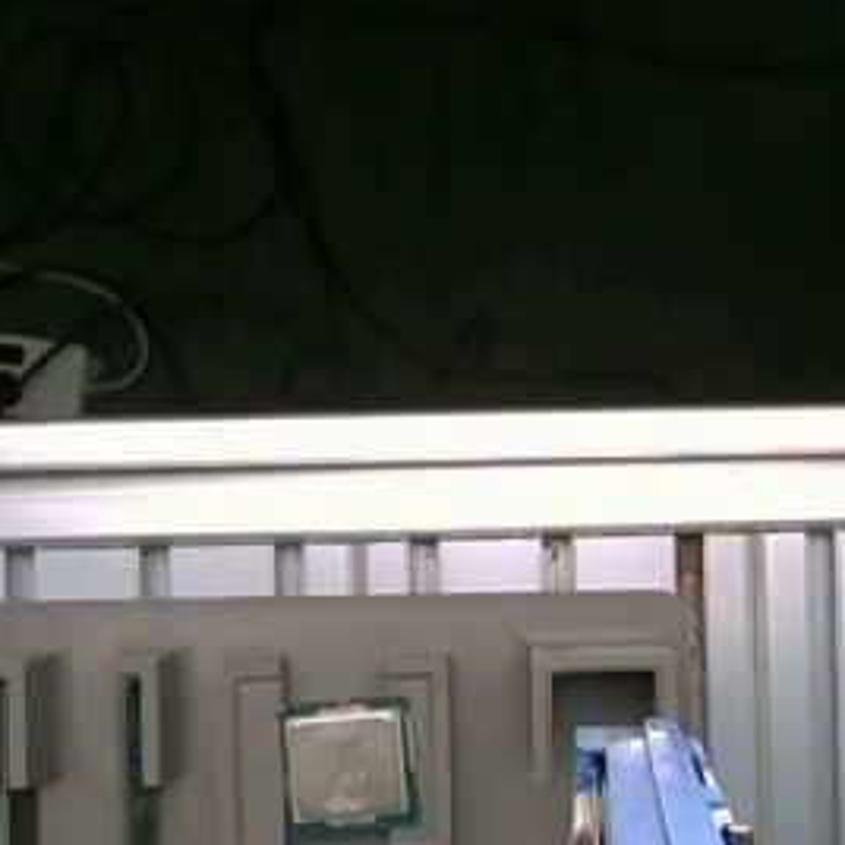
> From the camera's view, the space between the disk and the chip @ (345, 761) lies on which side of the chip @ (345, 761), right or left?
right
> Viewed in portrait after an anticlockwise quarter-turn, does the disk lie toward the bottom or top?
top
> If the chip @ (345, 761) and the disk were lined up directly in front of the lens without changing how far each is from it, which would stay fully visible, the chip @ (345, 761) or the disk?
the disk
